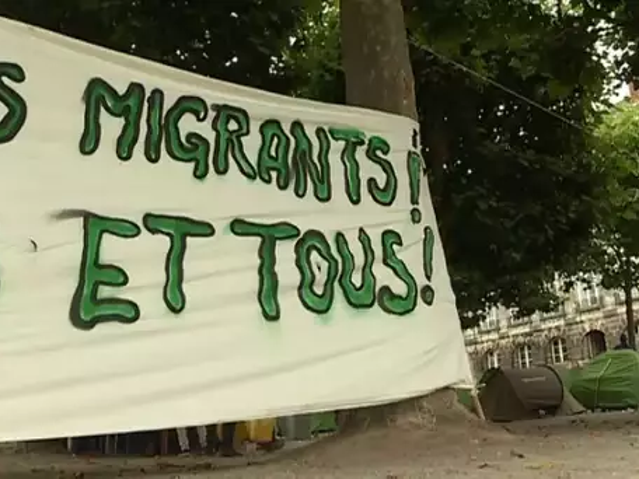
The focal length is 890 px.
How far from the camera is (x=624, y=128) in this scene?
19.9 meters

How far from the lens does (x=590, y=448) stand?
19.7ft

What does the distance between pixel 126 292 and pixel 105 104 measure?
1.01m

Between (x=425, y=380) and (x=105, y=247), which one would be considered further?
(x=425, y=380)

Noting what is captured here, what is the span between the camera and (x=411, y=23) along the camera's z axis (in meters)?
9.97

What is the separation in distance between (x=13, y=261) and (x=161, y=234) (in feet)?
2.62

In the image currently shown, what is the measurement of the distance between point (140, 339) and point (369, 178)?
2091 millimetres

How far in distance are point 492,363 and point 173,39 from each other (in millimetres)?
34454

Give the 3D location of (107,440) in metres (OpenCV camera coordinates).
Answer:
(-3.16, 2.99, 13.15)

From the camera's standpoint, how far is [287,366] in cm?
485

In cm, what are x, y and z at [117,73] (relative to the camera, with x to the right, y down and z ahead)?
(-108, -88, 471)

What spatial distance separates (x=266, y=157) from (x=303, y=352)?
45.8 inches

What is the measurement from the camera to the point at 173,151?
15.7ft

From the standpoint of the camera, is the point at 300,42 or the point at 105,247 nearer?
the point at 105,247

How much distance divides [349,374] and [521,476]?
1104 mm

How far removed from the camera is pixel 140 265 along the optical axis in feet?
14.5

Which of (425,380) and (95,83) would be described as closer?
(95,83)

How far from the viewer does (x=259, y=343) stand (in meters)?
4.77

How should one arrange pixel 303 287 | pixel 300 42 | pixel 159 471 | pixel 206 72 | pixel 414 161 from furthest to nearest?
pixel 300 42, pixel 206 72, pixel 159 471, pixel 414 161, pixel 303 287

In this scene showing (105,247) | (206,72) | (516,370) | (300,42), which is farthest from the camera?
(516,370)

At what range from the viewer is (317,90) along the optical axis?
12126mm

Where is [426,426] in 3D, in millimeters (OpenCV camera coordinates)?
(758, 1323, 6284)

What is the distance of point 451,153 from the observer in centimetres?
1241
